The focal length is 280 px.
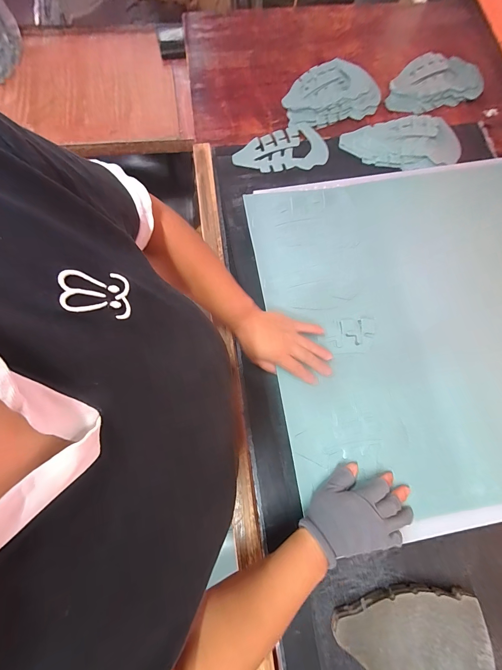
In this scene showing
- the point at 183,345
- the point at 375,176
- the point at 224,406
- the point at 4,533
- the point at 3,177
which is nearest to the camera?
the point at 4,533

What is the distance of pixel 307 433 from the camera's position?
0.416 meters

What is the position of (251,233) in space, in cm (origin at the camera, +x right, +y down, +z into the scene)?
(0.1, -17.5, 49.3)

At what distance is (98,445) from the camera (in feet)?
0.504

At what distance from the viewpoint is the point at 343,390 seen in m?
0.431

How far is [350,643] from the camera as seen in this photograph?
0.355 metres

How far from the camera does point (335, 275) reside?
1.597ft

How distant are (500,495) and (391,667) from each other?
0.259m

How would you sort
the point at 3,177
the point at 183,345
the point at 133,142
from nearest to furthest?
the point at 3,177
the point at 183,345
the point at 133,142

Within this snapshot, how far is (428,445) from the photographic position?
414 millimetres

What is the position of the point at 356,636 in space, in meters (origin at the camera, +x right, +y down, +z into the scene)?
(0.132, 0.377, 0.355)

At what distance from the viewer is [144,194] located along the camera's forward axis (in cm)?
29.2

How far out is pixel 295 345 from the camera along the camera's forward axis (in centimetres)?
41.5

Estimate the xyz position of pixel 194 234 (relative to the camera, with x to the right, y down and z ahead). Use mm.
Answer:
(-75, -132, 373)

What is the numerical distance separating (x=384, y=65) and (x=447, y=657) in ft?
3.594

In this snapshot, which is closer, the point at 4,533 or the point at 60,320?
the point at 4,533

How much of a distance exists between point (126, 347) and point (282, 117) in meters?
0.654

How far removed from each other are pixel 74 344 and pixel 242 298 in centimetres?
27.9

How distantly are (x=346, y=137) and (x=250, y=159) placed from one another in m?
0.203

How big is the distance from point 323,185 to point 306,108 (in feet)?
0.690

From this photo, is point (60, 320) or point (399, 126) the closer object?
point (60, 320)

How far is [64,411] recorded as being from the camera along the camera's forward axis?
0.142 metres

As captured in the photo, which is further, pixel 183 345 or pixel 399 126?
pixel 399 126
